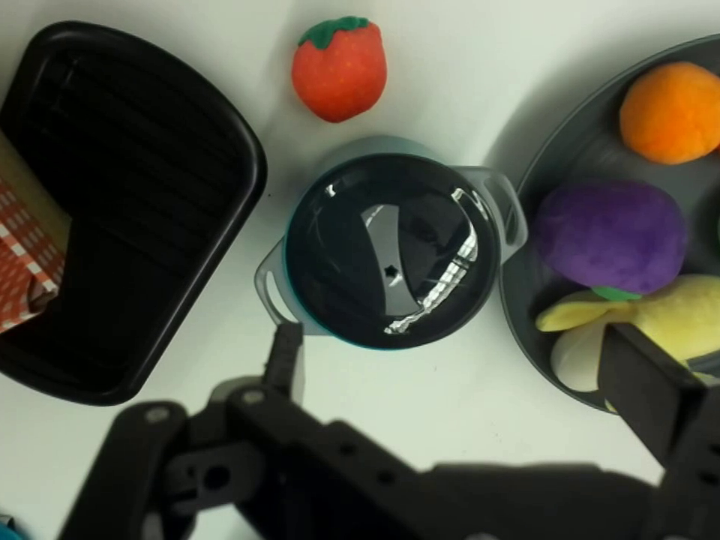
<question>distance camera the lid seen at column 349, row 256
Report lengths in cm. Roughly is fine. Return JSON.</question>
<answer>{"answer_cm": 29}</answer>
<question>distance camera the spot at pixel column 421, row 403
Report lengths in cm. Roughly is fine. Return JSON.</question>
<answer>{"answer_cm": 43}</answer>
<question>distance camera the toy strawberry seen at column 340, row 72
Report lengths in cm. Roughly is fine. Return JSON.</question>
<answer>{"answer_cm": 29}</answer>
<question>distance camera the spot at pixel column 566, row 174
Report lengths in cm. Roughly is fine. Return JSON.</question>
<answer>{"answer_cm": 36}</answer>
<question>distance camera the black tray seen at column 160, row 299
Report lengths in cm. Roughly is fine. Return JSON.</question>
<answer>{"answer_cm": 40}</answer>
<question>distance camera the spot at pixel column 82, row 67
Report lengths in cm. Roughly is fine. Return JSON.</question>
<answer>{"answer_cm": 33}</answer>
